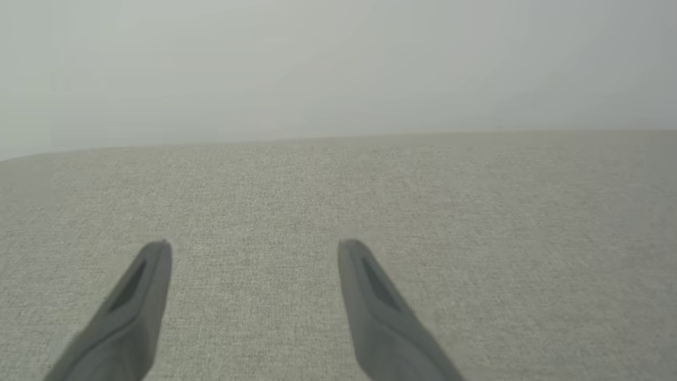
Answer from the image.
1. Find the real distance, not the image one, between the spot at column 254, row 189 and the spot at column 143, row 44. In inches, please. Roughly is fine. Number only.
13
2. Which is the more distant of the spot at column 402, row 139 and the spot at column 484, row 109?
spot at column 484, row 109
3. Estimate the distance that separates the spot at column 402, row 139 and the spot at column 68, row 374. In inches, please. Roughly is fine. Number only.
15
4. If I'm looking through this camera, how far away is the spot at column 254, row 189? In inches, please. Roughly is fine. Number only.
13
